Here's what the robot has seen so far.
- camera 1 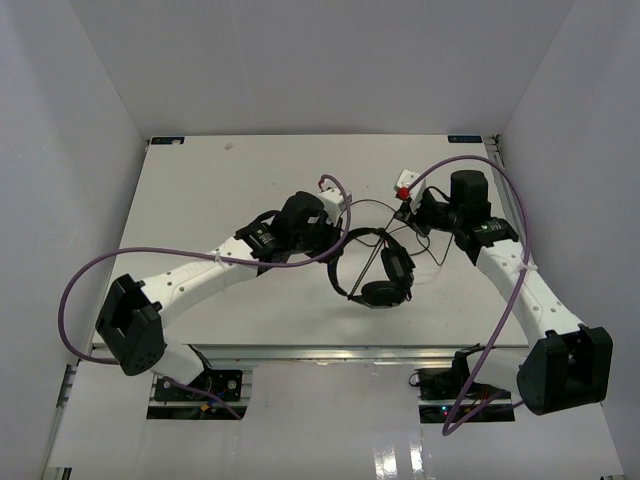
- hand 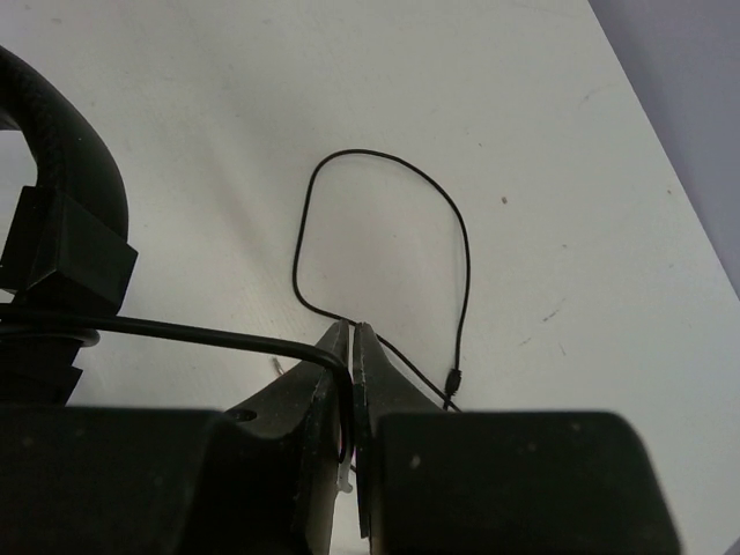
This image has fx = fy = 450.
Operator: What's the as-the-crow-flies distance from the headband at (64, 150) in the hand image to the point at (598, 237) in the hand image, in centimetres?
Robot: 44.1
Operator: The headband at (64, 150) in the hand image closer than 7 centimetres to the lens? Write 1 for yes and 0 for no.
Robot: 0
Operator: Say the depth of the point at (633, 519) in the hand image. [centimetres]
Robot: 3.0
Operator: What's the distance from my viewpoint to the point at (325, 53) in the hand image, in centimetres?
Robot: 38.1
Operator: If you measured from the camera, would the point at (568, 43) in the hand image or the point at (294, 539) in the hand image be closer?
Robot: point at (294, 539) in the hand image
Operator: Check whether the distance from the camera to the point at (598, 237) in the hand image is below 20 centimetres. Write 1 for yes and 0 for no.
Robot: 0
